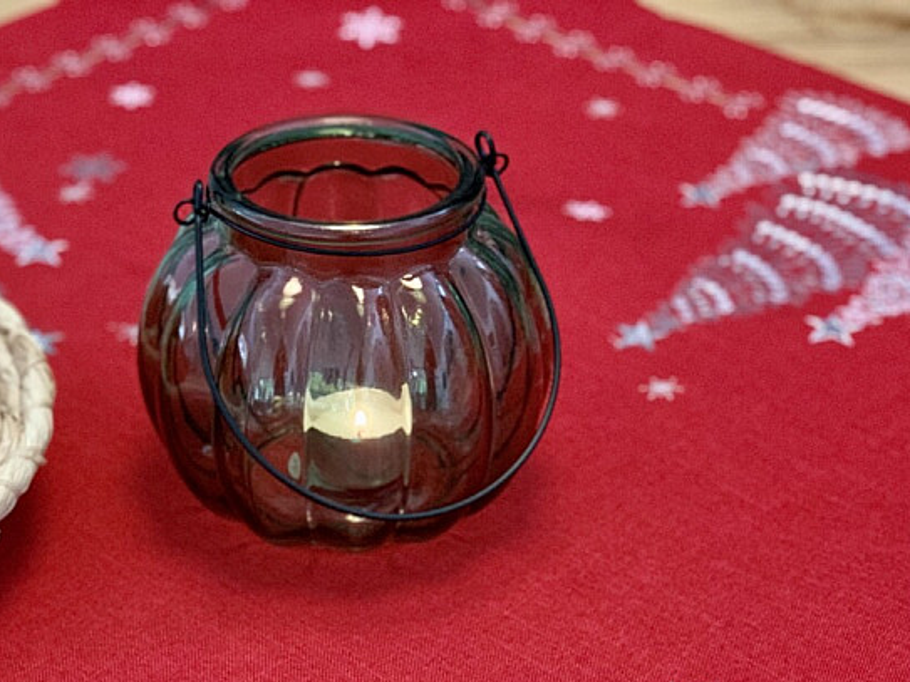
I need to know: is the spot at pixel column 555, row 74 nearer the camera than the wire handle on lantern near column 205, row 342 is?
no
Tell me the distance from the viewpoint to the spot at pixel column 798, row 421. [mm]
1003 mm
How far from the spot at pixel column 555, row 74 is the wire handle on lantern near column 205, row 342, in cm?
46.6 cm
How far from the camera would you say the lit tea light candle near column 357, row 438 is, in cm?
89.1 cm
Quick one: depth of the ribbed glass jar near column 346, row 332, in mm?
877 mm
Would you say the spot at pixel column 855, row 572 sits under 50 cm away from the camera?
no
